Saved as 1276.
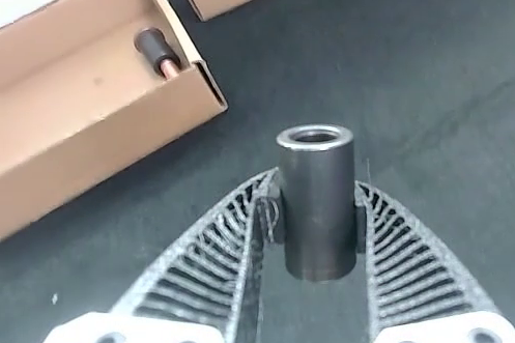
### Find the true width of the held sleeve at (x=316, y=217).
0.019 metres

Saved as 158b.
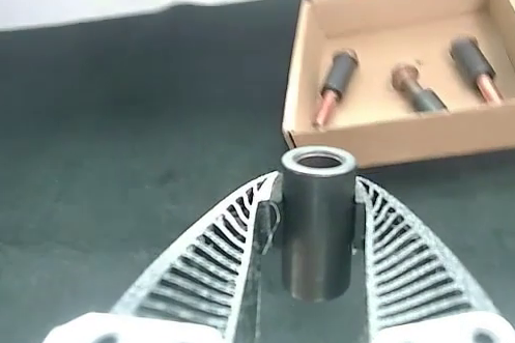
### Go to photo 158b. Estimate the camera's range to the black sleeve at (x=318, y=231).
0.121 metres

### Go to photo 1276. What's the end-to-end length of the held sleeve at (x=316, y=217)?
0.041 metres

